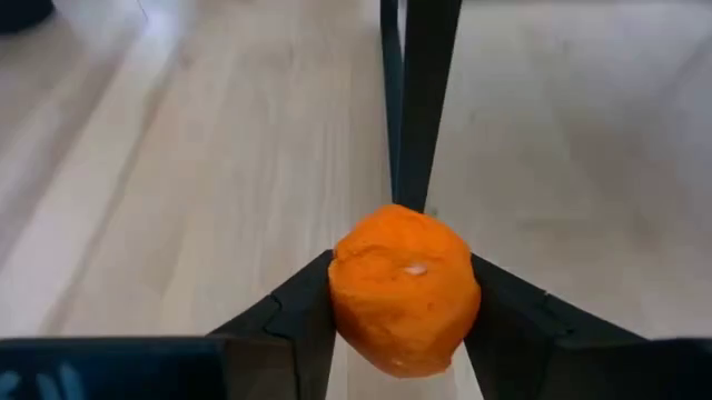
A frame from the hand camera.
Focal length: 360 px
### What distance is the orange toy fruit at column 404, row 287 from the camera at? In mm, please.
Close to 78 mm.

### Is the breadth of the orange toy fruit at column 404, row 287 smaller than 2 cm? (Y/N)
N

